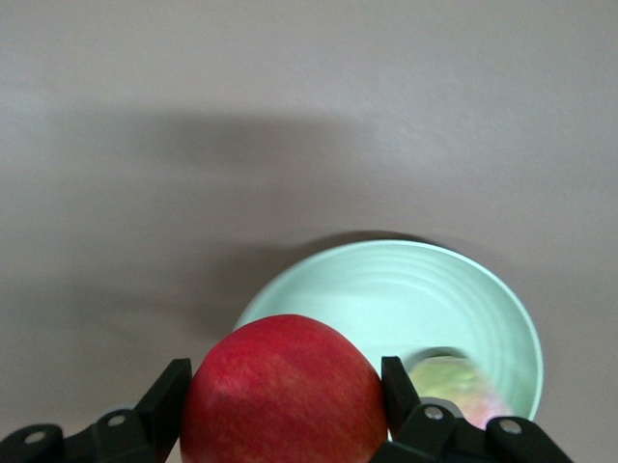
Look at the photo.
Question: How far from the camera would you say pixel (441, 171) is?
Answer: ~255 millimeters.

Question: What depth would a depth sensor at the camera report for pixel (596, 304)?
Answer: ~278 millimeters.

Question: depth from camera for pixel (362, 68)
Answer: ~241 millimeters.

